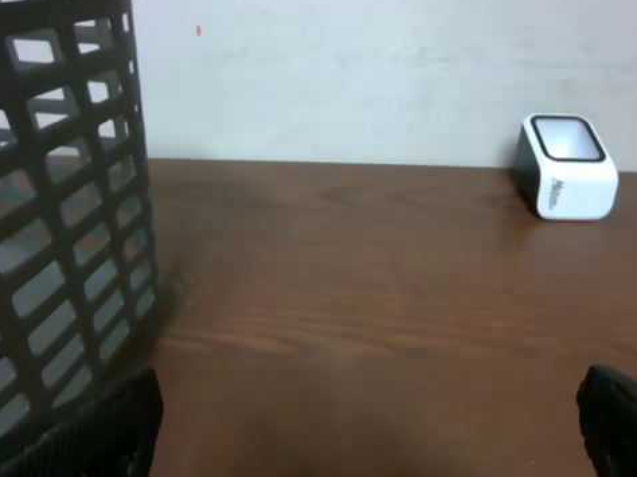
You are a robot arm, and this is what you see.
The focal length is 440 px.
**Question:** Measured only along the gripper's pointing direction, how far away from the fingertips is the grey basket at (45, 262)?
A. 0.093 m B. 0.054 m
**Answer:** A.

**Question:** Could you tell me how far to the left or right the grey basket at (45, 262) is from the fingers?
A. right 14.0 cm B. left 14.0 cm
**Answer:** B.

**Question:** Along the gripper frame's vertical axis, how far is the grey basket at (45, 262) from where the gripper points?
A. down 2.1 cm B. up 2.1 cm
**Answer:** A.

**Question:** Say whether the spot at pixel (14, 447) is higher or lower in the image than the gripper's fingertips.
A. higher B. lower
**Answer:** B.

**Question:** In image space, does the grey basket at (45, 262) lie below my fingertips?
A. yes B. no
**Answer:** B.

